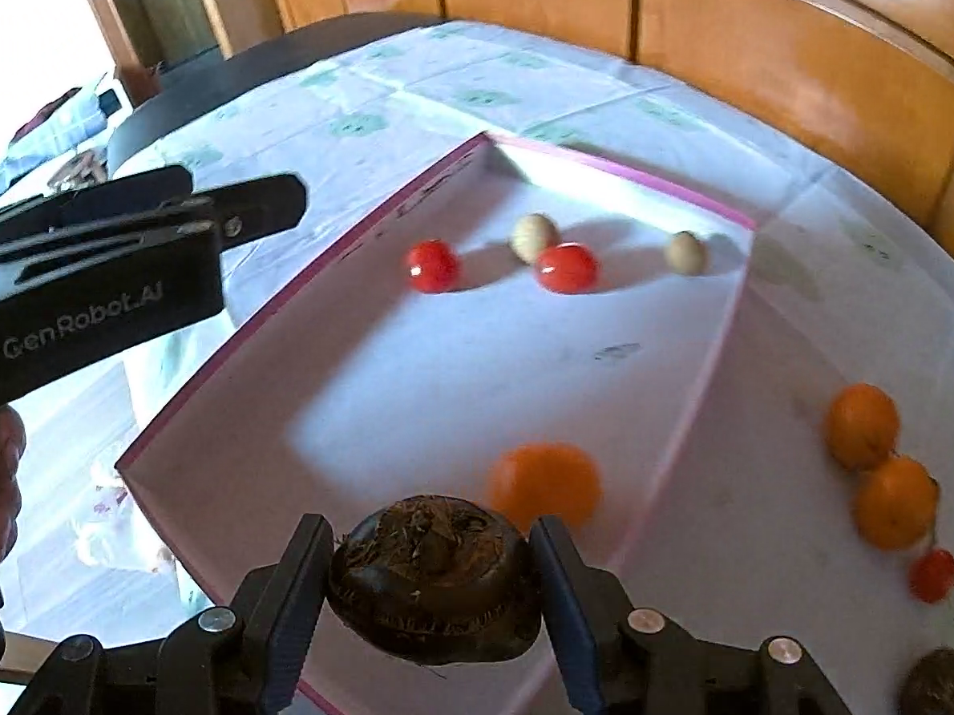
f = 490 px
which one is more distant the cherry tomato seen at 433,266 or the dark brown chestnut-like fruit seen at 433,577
the cherry tomato
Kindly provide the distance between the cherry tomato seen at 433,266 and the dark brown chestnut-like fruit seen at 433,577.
roughly 0.172 m
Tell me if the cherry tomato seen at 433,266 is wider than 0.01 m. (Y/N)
Y
